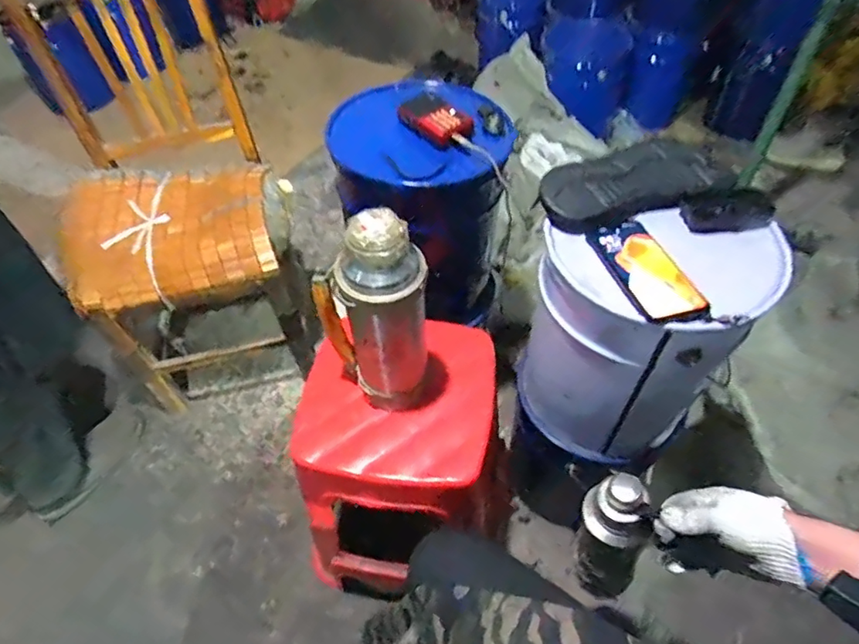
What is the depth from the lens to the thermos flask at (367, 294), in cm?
72.7
